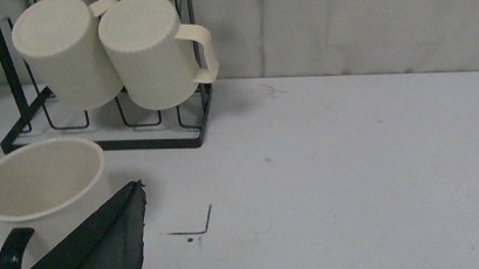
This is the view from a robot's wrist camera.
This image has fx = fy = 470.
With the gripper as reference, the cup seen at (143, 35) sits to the left.
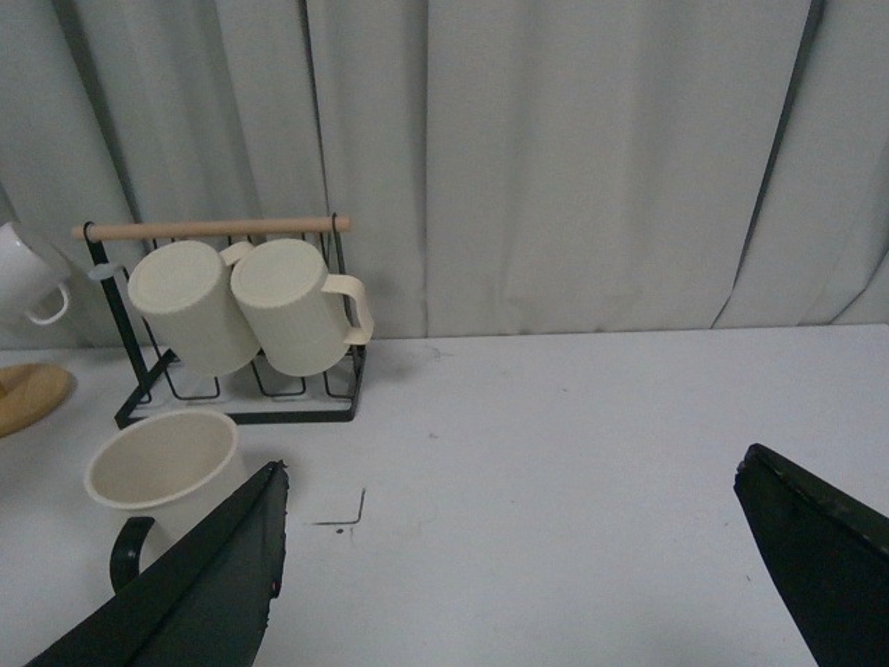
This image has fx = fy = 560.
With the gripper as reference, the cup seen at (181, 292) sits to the left.
